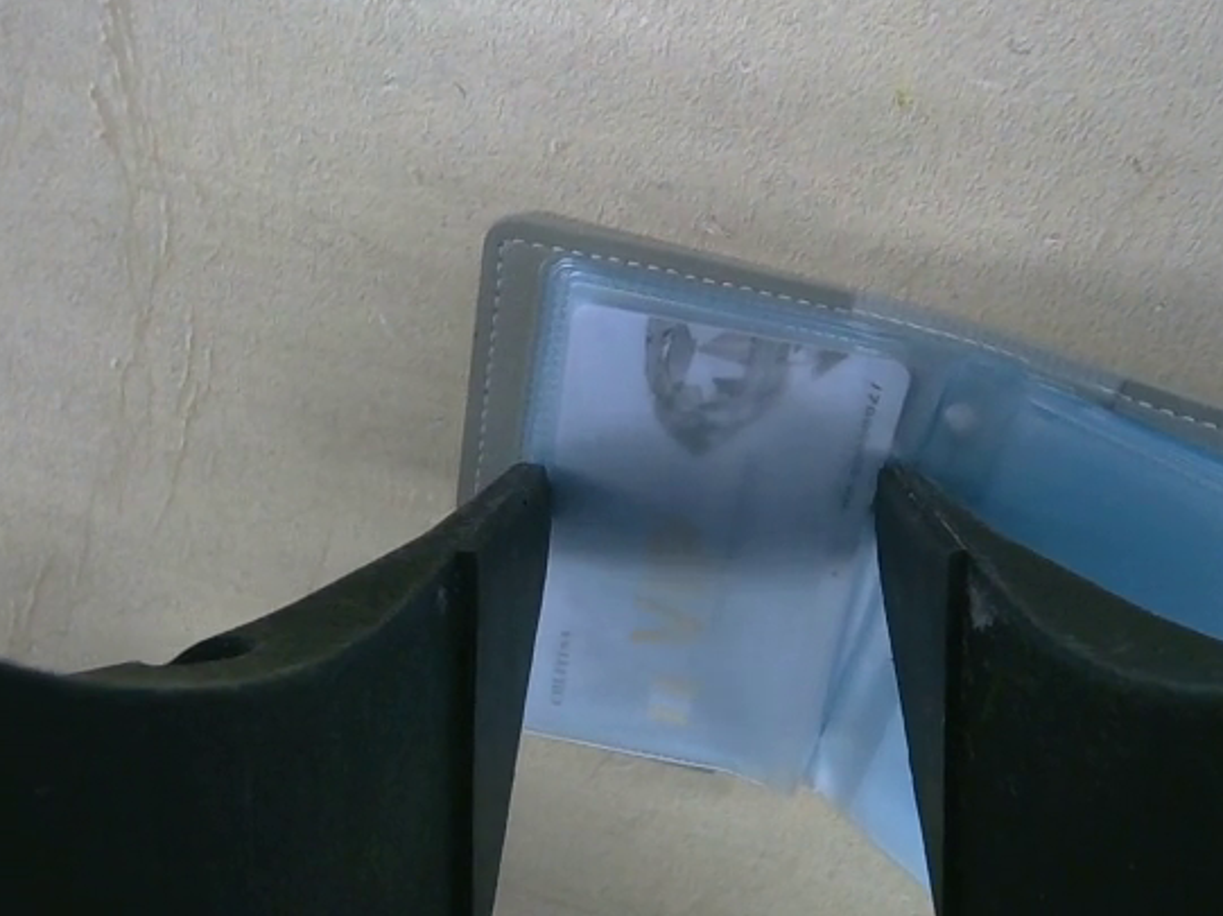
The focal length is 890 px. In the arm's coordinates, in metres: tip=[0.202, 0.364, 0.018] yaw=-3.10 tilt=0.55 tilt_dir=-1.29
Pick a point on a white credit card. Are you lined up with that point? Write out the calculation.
White credit card: at (713, 455)
Going straight down, the gripper lands at: (713, 484)
Offset right in the image ≈ 0.000 m
Offset up in the image ≈ 0.007 m
Image right, in the arm's axes = (cos(yaw), sin(yaw)) = (cos(-3.10), sin(-3.10)) = (-0.999, -0.042)
Image up, in the arm's axes = (-sin(yaw), cos(yaw)) = (0.042, -0.999)
Move = offset right × image right + offset up × image up = 0.000 × (-0.999, -0.042) + 0.007 × (0.042, -0.999) = (0.000, -0.007) m
Target = tip + move = (0.202, 0.364) + (0.000, -0.007) = (0.202, 0.357) m
Distance to move = √(0.000² + (-0.007)²) = 0.007 m
Lined up (within 0.02 m)? 0.007 < 0.02, so yes
